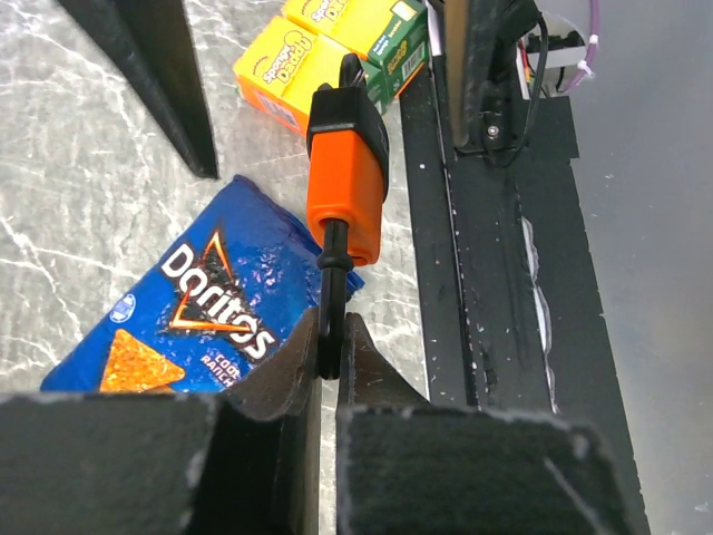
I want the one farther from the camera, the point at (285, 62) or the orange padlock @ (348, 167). the point at (285, 62)
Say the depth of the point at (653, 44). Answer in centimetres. approx. 42.0 centimeters
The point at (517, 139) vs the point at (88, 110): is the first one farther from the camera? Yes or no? no
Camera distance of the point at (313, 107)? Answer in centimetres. approx. 13.0 centimeters
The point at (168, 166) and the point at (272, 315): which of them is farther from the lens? the point at (168, 166)
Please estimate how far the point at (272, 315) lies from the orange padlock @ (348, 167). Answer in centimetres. approx. 28.2 centimeters
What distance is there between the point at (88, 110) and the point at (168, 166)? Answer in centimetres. approx. 13.7 centimeters
